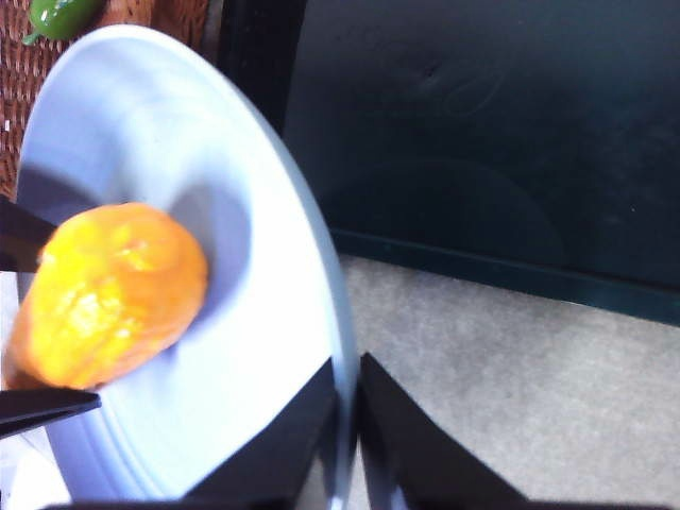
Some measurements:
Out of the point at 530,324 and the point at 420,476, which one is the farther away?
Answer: point at 530,324
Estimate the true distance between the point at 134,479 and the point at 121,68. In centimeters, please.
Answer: 15.0
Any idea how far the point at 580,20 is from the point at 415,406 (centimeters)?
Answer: 15.6
